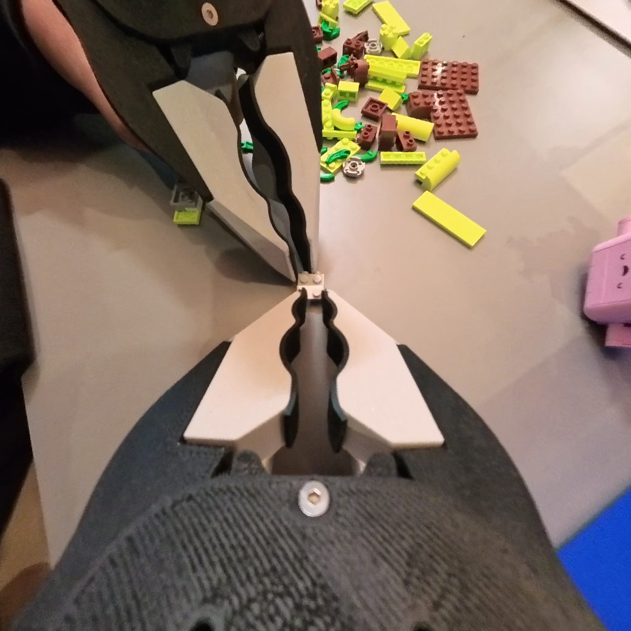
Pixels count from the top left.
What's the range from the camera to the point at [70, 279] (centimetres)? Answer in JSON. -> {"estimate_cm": 17.0}
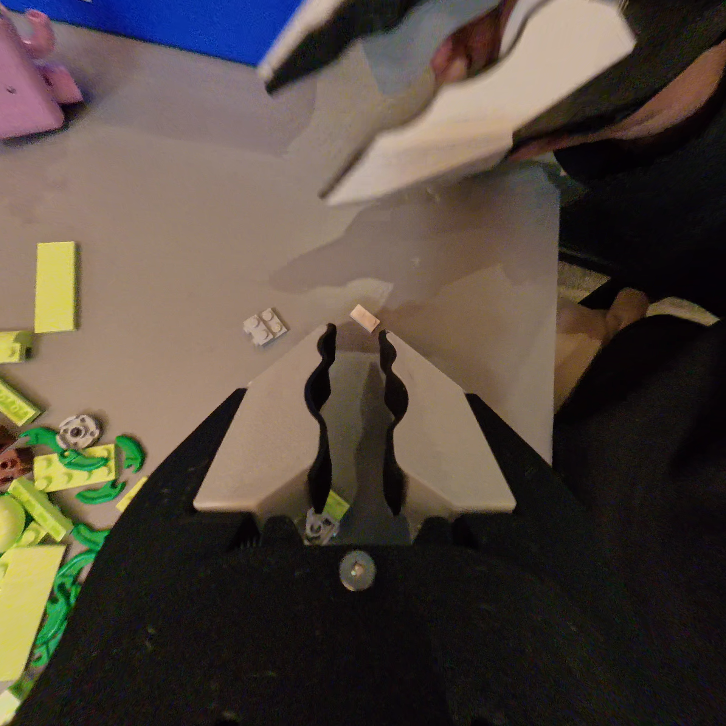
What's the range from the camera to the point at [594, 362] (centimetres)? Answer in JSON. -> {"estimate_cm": 23.0}
